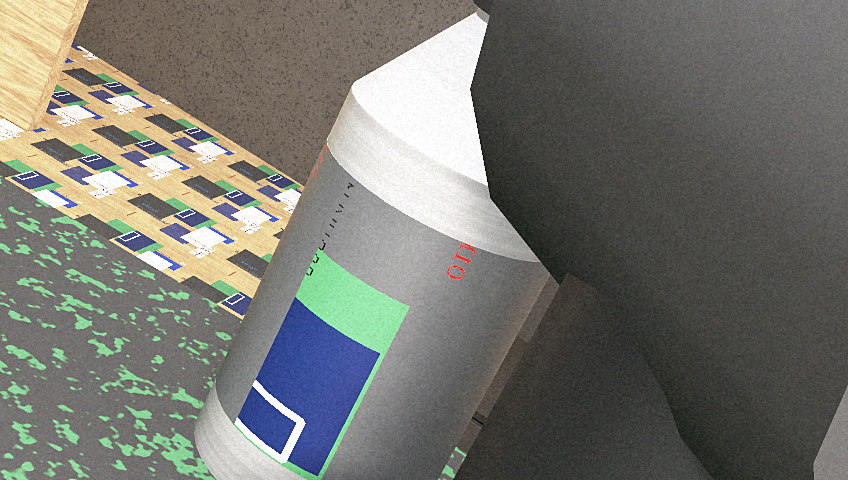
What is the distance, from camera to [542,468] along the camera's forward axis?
194mm

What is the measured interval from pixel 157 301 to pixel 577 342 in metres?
0.223

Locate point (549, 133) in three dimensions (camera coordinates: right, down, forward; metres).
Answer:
(0.020, -0.017, 0.201)

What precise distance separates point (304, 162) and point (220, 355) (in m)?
2.455

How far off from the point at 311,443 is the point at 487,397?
58.17 inches

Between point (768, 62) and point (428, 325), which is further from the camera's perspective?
point (428, 325)

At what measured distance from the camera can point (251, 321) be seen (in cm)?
31.8

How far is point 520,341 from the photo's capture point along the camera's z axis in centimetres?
173.9

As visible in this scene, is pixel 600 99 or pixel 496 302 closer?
pixel 600 99

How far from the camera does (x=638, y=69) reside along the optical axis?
0.582 feet

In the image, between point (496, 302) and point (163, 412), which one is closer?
point (496, 302)

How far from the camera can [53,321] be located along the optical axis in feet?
1.155

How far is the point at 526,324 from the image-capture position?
166.2 centimetres

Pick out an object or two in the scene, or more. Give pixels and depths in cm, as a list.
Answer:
- bottle [378,290]: 29.3 cm

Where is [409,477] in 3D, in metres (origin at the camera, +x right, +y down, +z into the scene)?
(-0.004, 0.059, 0.316)

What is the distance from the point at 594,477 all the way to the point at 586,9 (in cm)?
7.0

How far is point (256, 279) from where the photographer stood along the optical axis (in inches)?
89.09

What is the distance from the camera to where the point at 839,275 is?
5.34 inches
